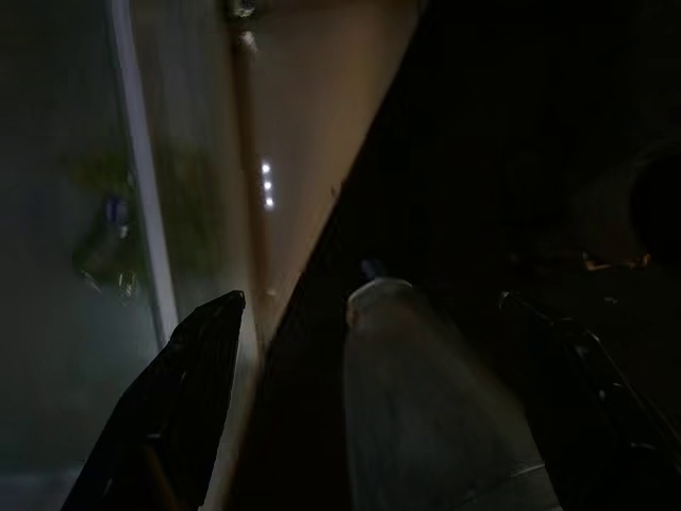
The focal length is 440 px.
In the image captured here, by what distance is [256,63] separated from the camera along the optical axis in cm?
61.7

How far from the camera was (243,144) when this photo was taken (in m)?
0.638

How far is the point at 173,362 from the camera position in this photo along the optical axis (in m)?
0.079

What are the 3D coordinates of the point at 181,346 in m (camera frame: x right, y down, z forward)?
(-0.032, 0.018, 0.083)

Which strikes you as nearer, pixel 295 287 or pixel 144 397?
pixel 144 397

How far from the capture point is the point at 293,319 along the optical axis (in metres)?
0.673

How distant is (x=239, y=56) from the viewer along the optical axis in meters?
0.616

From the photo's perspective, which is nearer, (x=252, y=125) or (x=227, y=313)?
(x=227, y=313)

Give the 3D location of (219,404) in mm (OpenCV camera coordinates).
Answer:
(-28, 33, 95)

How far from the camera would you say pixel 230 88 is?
0.602m

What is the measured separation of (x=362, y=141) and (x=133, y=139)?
412 millimetres

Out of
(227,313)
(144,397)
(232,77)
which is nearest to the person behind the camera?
(144,397)

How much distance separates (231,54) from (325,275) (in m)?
0.346

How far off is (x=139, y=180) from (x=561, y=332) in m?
0.273

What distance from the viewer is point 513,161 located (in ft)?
2.102

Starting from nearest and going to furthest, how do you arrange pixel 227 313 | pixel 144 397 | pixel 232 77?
pixel 144 397 < pixel 227 313 < pixel 232 77

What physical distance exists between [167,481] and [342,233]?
60.3cm

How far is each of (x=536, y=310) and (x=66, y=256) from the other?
0.411 metres

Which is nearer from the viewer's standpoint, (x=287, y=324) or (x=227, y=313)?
(x=227, y=313)

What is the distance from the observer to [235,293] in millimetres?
110

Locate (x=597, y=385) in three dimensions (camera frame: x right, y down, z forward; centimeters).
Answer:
(4.3, 2.3, 7.4)

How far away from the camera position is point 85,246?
15.20 inches

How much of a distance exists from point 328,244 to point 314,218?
1.75 inches
